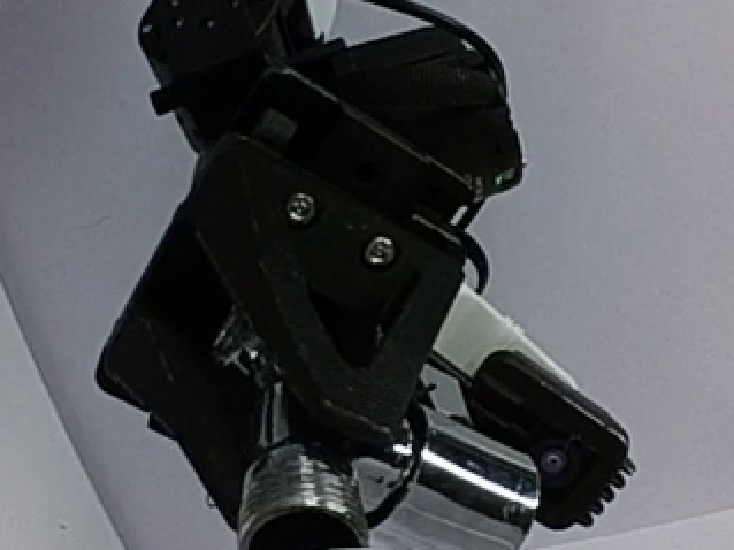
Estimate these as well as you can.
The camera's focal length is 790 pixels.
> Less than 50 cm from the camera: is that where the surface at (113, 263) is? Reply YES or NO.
NO
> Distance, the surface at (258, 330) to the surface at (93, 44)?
57.5 cm
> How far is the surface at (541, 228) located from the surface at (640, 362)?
20.7 cm
